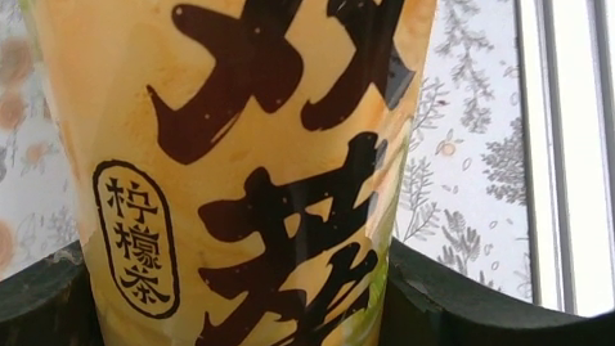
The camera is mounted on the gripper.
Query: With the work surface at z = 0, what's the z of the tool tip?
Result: 7.6 inches
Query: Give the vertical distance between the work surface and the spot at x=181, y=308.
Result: 10.7 inches
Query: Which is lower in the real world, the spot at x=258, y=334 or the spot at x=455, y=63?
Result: the spot at x=455, y=63
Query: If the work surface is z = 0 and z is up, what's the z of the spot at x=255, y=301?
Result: 10.6 inches
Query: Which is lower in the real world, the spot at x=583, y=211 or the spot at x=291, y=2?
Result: the spot at x=583, y=211
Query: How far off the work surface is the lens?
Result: 13.4 inches
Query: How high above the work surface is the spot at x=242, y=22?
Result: 11.5 inches
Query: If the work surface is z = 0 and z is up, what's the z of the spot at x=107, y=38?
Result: 11.6 inches
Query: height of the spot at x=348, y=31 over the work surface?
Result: 11.2 inches
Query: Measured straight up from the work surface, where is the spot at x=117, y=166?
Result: 11.2 inches
